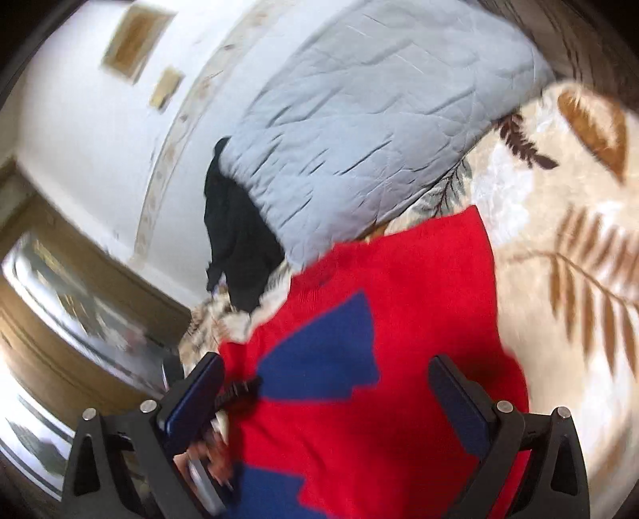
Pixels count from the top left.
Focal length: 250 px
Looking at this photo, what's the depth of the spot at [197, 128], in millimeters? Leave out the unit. 665
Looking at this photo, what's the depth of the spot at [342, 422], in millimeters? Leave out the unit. 206
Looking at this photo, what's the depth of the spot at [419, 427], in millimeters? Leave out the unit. 150
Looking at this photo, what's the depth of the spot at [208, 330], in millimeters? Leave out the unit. 719
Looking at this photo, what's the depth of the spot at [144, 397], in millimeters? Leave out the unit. 944
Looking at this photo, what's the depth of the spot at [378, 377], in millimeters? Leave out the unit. 206
